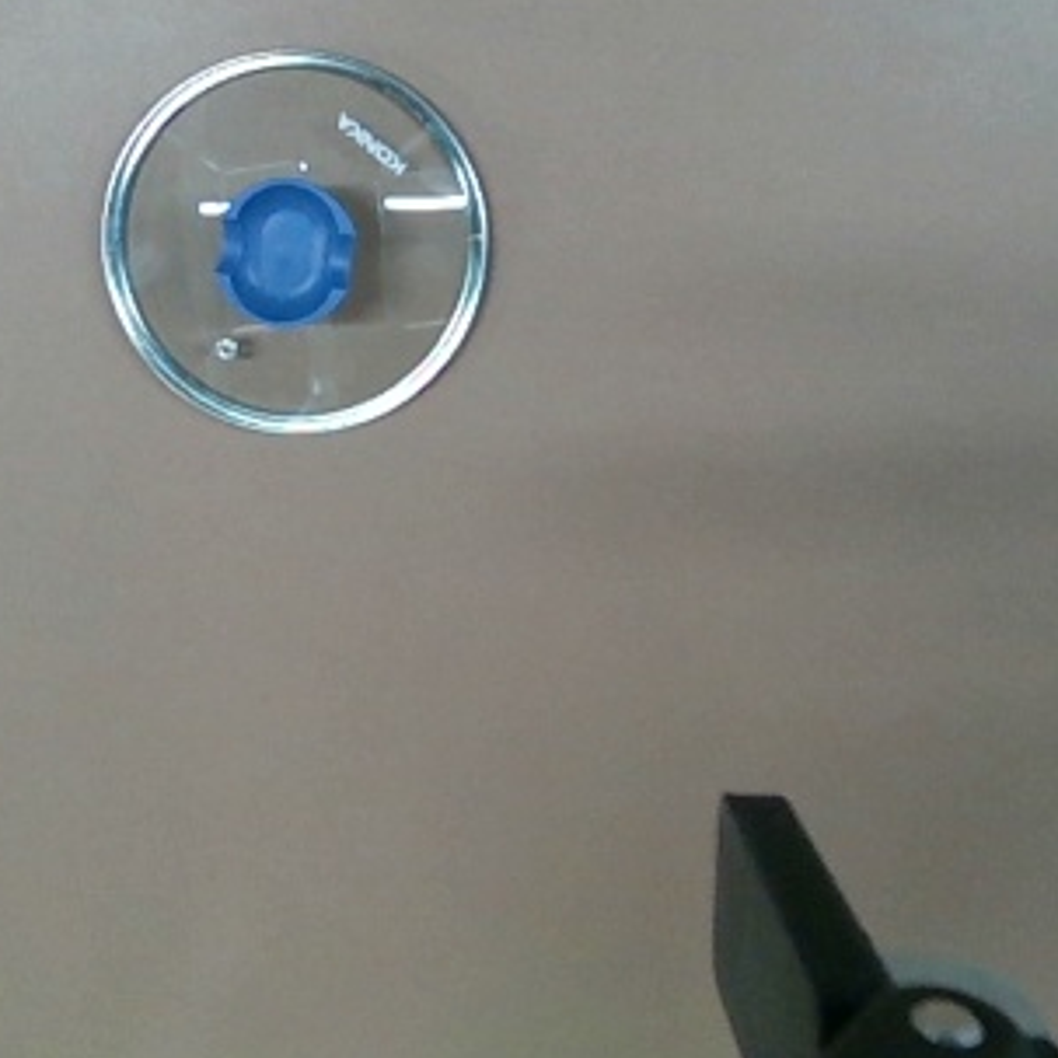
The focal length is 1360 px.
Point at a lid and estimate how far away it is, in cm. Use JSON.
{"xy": [295, 249], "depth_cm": 55.7}
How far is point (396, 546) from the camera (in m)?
0.636
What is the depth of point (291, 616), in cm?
64.3
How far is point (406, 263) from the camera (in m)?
0.613
